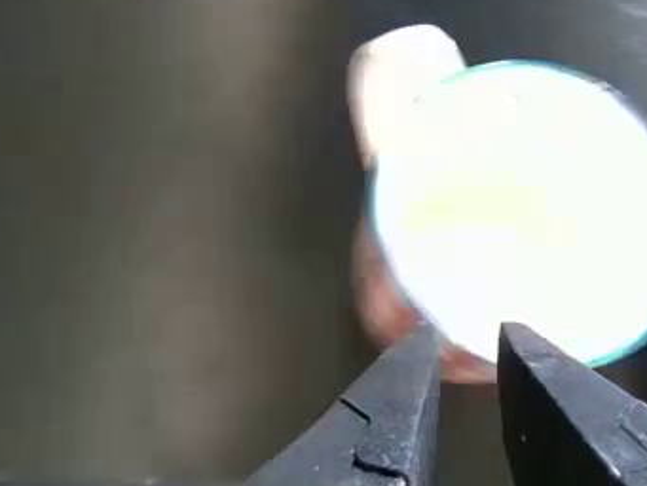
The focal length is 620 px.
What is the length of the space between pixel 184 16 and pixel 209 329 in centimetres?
13.9

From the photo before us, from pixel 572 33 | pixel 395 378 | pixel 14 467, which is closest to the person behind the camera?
pixel 395 378

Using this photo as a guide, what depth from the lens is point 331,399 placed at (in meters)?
0.235

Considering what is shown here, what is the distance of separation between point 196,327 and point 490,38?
191mm

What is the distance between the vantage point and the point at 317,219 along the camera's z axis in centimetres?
25.7

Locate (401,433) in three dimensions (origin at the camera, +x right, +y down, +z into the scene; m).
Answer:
(0.009, 0.021, 0.067)

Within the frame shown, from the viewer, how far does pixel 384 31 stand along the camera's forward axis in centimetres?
28.9

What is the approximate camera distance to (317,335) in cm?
24.3

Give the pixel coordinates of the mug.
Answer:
(530, 207)

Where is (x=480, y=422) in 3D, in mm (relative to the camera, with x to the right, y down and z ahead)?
(62, 71, 236)

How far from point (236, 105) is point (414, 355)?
20.4 cm

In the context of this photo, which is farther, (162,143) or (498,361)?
(162,143)

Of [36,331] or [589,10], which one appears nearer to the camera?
[36,331]

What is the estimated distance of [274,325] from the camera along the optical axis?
0.796ft

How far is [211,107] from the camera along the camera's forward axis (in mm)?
270

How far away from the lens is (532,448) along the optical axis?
0.262 feet

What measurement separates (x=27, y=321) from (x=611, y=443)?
0.732 feet

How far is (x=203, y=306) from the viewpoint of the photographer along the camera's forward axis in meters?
0.243
